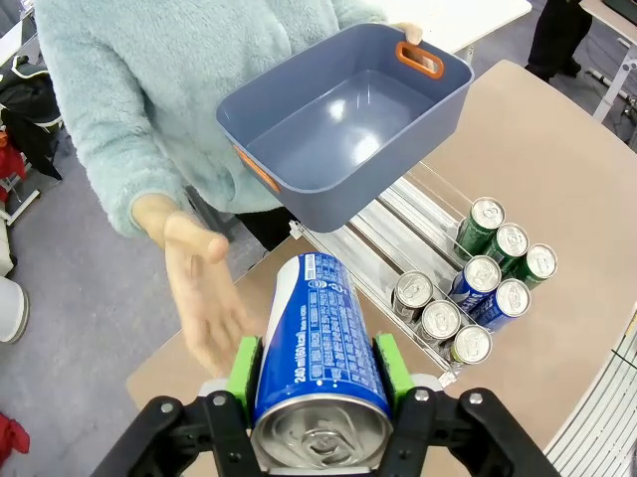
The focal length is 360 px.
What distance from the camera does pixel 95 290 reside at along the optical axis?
5.430ft

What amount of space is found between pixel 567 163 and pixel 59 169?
2883 mm

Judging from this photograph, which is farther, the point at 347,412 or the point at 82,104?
the point at 82,104

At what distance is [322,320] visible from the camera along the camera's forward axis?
135mm

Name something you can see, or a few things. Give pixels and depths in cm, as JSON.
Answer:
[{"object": "dispenser", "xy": [387, 236], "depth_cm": 62.4}, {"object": "blue can", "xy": [320, 363], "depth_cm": 11.0}, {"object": "cans", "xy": [480, 286], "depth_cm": 43.2}, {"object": "tub", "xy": [343, 128], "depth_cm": 47.8}]

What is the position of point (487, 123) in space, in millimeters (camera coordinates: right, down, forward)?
(370, -260, 703)

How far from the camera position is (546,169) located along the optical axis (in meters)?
0.641

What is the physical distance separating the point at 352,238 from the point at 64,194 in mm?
2268

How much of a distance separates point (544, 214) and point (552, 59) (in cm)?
179.6

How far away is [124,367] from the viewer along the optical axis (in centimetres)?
147.1

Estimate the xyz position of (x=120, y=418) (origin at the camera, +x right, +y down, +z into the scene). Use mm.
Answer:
(-937, 837, 1362)

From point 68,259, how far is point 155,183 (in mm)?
1922

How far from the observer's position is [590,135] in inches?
26.09

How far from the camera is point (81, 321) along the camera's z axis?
1587mm

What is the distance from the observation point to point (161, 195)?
1.180 feet

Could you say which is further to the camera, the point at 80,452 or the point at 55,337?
the point at 55,337

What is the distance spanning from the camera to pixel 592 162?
0.634m
